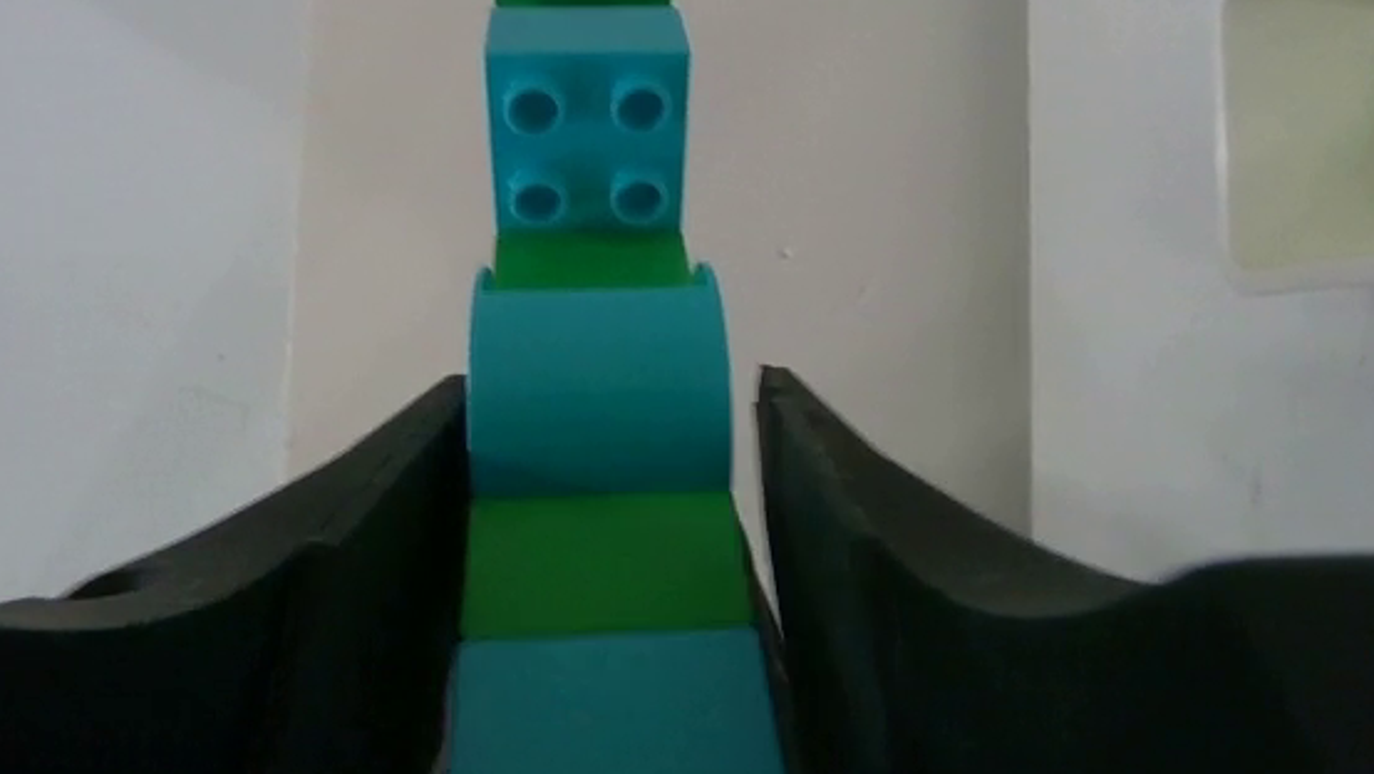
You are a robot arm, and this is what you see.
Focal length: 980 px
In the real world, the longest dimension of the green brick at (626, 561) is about 31 mm.
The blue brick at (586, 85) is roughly 27 mm across.
